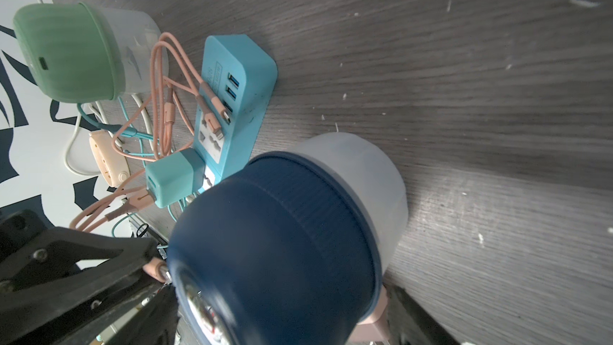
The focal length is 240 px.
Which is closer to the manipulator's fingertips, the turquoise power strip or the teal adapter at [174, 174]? the turquoise power strip
